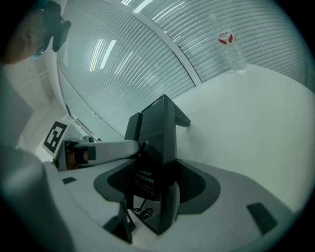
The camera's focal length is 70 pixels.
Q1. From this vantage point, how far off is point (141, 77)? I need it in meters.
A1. 0.417 meters

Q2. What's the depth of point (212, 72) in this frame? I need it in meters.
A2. 0.273 meters

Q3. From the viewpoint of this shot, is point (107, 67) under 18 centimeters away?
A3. no

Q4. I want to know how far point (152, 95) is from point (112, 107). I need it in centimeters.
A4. 46.6 centimeters

